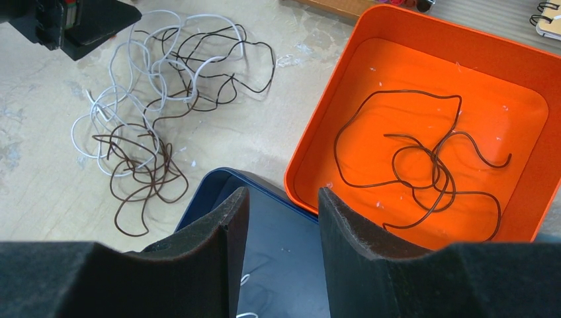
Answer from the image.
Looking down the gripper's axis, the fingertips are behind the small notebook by 0.159 m.
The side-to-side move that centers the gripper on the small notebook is 0.219 m right.
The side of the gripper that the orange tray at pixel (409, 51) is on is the right.
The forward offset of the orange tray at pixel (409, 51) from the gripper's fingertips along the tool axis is 0.183 m.
